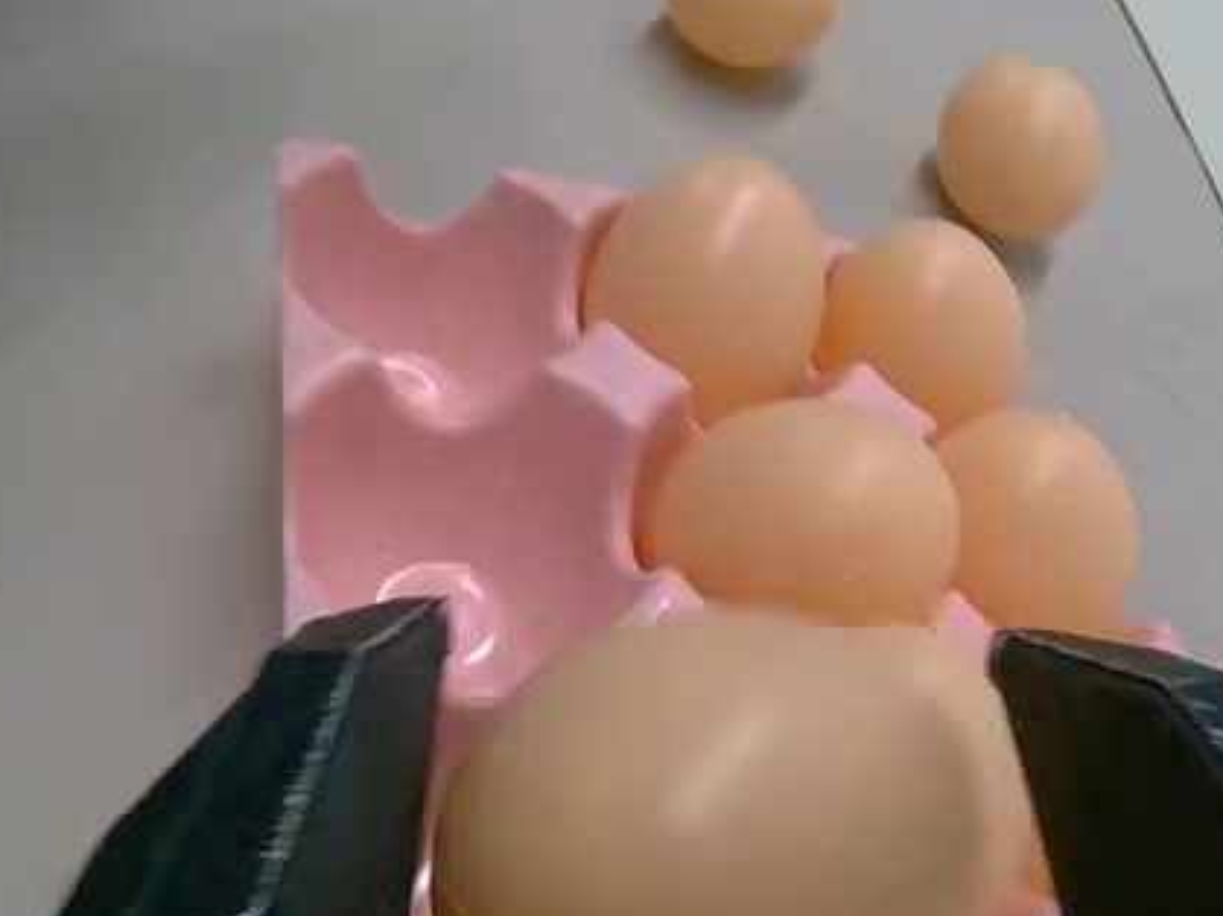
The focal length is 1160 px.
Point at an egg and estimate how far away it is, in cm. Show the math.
Position in the image: (704, 272)
Endpoints: (629, 204), (809, 352)
Apparent size = sqrt((809 - 629)**2 + (352 - 204)**2) = 233 px
True size ~ 3.9 cm
Distance = focal length * true size / apparent size = 1160 * 3.9 / 233 = 19.4 cm
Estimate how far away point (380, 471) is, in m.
0.163
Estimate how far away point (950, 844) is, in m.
0.096
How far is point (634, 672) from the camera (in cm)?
9.6
